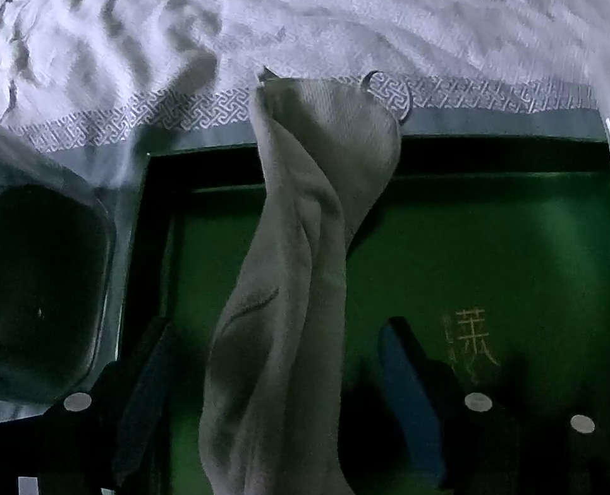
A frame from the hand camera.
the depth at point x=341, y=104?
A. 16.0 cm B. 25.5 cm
A.
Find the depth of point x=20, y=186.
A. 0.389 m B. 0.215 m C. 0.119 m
C.
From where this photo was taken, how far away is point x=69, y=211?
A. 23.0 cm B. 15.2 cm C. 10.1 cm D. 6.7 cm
B.
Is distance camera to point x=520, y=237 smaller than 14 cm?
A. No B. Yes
A.
